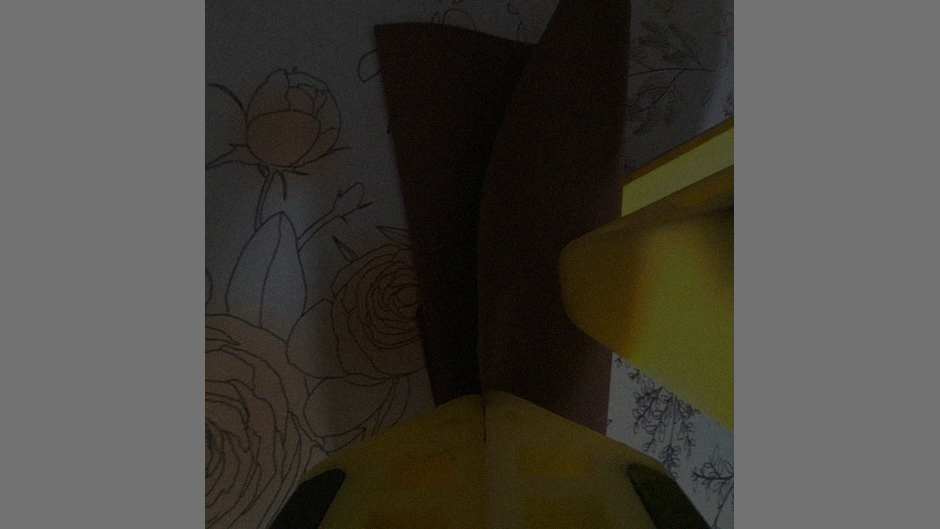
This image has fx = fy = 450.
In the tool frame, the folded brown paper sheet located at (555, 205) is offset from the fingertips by two centimetres to the right, three centimetres up and three centimetres forward.
